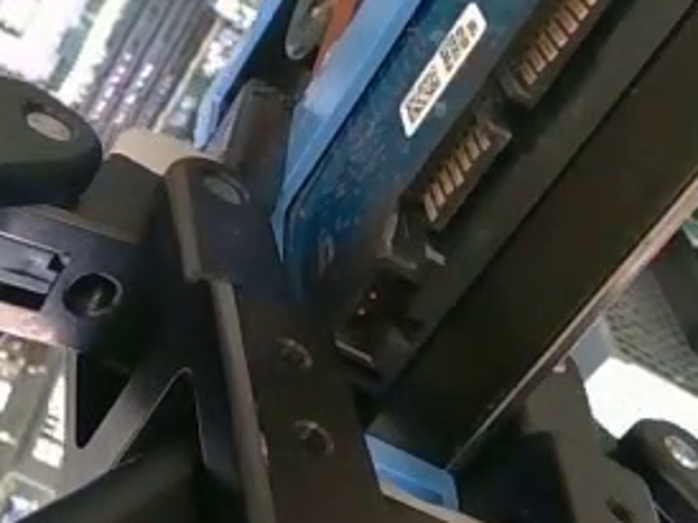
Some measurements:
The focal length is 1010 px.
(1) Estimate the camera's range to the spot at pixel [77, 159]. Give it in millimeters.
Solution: 102 mm
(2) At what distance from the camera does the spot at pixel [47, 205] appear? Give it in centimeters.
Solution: 9.9 cm
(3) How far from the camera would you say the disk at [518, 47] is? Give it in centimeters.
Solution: 9.5 cm
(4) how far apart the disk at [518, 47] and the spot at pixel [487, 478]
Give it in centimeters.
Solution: 4.5 cm
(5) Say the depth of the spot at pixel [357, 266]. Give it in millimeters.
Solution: 105 mm
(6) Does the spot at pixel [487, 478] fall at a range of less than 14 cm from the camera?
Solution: yes
